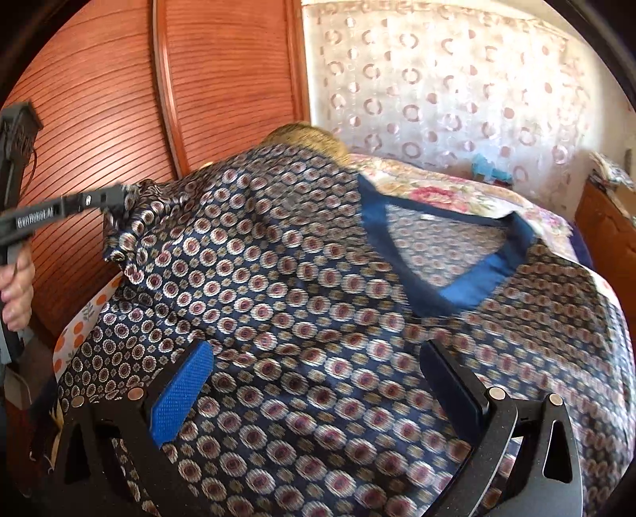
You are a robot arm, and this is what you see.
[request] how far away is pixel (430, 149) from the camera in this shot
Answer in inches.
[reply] Close to 63.9 in.
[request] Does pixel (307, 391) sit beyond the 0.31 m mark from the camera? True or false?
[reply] False
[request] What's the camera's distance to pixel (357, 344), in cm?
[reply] 15.8 cm or so.
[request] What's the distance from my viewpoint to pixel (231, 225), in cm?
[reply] About 23.1 cm from the camera.
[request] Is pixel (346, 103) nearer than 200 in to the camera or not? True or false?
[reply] True
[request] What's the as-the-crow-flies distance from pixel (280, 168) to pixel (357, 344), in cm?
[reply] 22.0 cm
